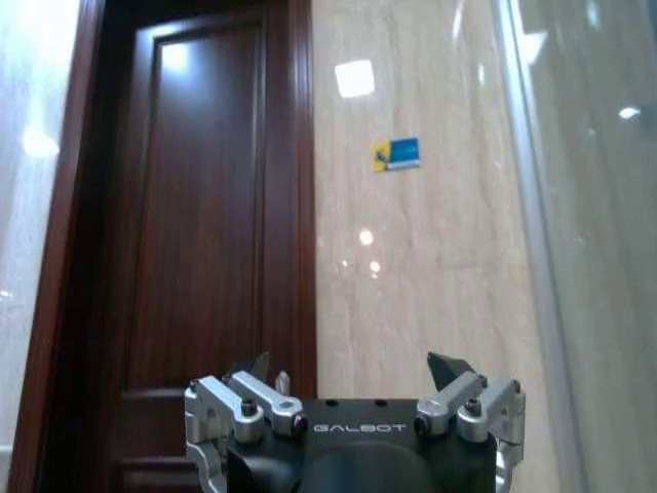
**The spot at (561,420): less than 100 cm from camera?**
Yes

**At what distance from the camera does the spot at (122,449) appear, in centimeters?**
90.9 cm

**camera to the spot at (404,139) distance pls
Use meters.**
0.841 m

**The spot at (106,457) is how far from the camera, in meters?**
0.913 m

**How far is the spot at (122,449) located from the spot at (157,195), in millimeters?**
553 mm

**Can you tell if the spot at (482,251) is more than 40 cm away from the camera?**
Yes

